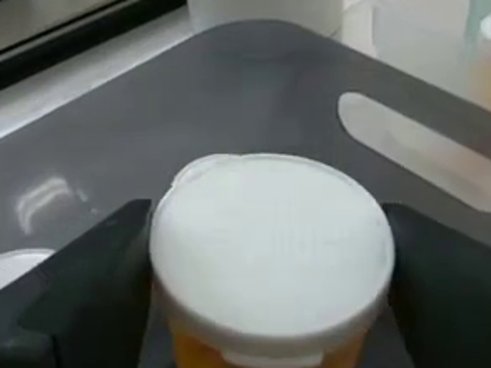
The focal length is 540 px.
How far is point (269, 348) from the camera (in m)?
0.085
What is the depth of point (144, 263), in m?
0.092
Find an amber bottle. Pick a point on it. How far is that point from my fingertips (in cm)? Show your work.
Where the fingertips would meet: at (270, 225), depth ≈ 11.0 cm
Amber bottle: at (258, 360), depth ≈ 8.7 cm
Ahead = object depth − fingertip depth = 8.7 − 11.0 = -2.3 cm
Right of the fingertips ≈ -0.4 cm
Down from the fingertips ≈ 1.8 cm
Straight-line distance = √(ahead² + right² + down²) = √((-2.3)² + (-0.4)² + 1.8²) = 2.9 cm
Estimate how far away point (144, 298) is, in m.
0.094
